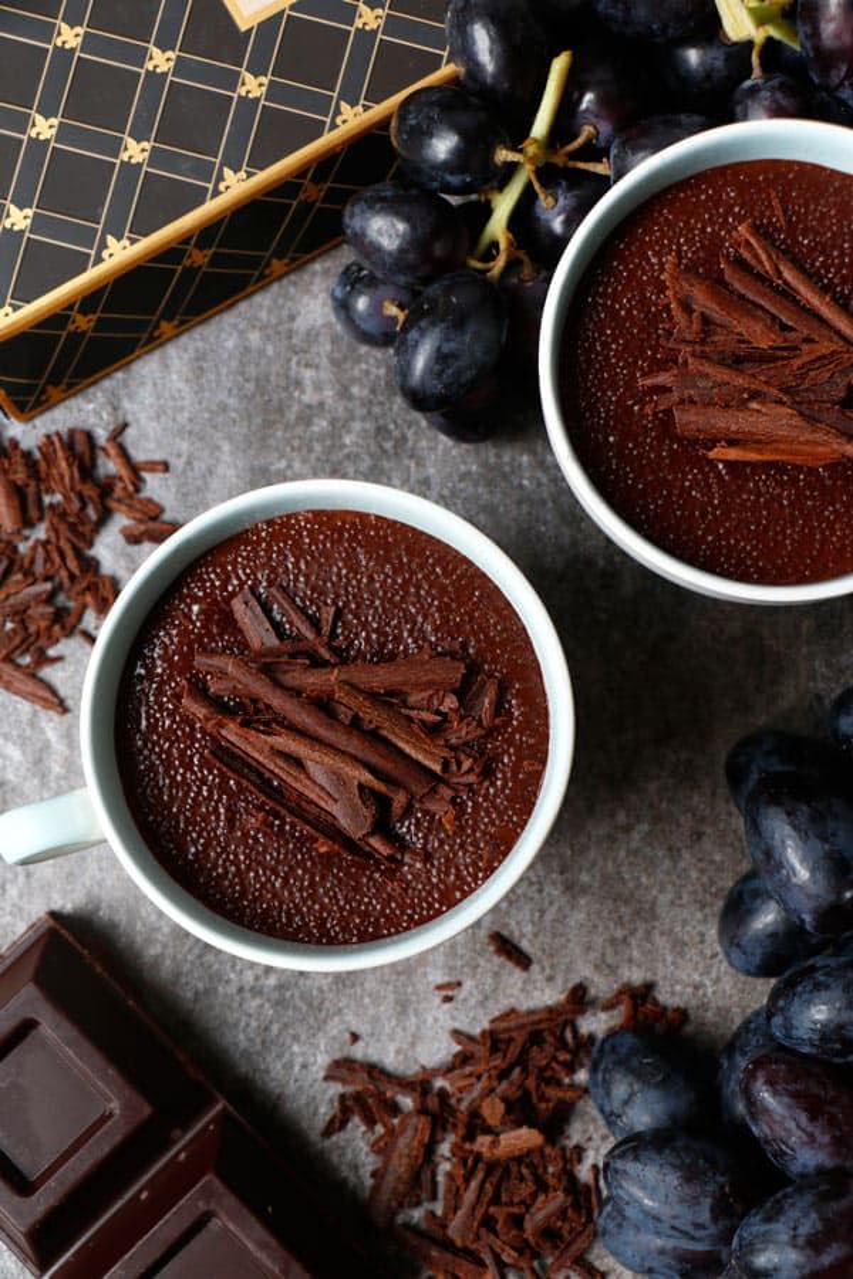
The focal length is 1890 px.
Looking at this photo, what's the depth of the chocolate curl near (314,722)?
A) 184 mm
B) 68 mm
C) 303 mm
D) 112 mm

C)

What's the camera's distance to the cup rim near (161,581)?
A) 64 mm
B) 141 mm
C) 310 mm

C)

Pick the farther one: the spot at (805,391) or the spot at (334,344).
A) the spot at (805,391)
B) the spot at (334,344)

B)

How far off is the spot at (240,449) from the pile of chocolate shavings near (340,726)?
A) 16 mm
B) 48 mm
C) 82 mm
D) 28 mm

C)

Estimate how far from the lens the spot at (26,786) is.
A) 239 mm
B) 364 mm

B)

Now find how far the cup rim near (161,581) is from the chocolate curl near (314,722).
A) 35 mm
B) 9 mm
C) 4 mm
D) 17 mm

A)

